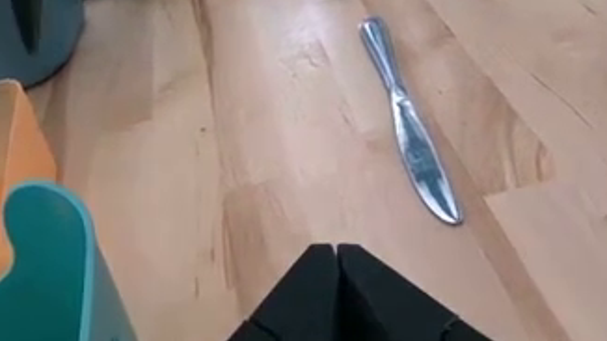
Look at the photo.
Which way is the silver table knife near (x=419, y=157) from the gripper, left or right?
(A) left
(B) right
(B) right
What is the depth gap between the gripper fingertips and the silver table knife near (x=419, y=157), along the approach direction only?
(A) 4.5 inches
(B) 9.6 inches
(B) 9.6 inches
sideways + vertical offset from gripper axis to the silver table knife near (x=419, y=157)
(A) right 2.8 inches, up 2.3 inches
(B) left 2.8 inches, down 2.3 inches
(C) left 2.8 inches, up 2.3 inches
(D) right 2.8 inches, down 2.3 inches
(D) right 2.8 inches, down 2.3 inches
